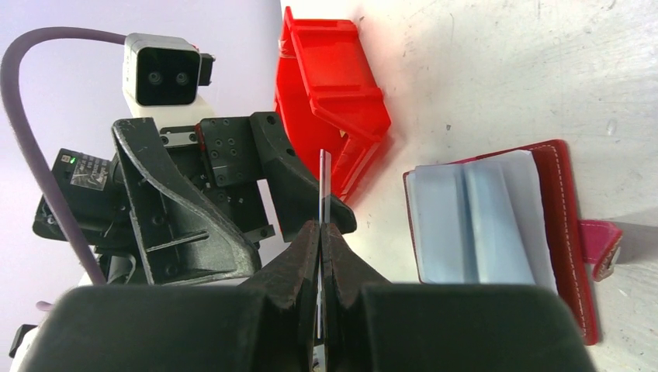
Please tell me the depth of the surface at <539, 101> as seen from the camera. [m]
0.178 meters
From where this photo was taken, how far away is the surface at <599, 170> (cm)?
15.4 centimeters
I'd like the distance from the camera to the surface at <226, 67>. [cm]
74.5 centimeters
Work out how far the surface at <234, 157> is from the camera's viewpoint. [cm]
24.4 centimeters
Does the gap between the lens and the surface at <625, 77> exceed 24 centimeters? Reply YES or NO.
NO
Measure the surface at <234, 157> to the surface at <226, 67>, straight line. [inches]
22.7 inches
